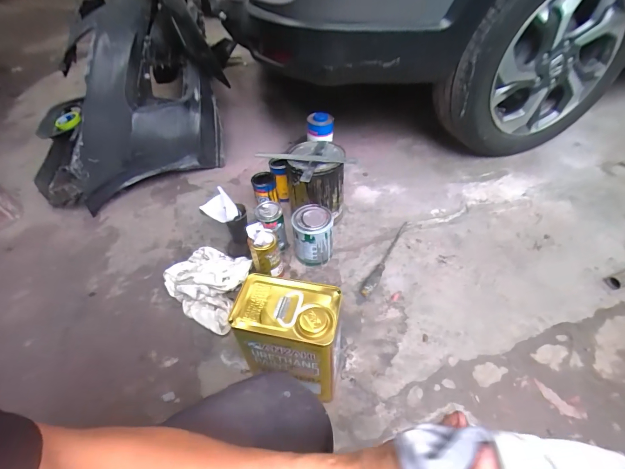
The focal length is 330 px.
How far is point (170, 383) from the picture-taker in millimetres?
682

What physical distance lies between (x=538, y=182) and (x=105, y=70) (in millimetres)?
1429

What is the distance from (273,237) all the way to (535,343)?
2.031 feet

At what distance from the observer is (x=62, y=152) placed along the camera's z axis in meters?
1.280

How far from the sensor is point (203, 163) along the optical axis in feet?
3.981

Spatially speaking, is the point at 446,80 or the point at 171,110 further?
the point at 171,110

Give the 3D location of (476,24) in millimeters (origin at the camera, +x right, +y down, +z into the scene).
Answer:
(406, -520, 820)

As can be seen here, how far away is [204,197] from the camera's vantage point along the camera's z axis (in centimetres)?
111.5

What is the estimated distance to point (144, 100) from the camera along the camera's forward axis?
3.735 feet

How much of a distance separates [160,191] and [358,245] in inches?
27.69

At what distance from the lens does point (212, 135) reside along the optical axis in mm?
1261

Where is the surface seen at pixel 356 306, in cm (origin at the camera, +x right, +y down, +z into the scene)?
(10.6, 17.1, 79.3)

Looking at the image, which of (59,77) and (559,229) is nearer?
(559,229)

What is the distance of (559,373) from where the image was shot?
675mm

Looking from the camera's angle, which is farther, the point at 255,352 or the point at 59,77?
the point at 59,77

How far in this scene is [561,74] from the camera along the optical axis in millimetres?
1003

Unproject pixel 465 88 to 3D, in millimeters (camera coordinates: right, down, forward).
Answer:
(443, -422, 957)

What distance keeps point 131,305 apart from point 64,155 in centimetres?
83.6

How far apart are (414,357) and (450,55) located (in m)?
0.784

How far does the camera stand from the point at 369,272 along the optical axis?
85.8 cm

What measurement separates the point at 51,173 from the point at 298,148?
97.5cm

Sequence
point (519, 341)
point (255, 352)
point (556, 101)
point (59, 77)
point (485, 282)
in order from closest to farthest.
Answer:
point (255, 352) < point (519, 341) < point (485, 282) < point (556, 101) < point (59, 77)

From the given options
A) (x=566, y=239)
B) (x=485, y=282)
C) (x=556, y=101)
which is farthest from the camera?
(x=556, y=101)
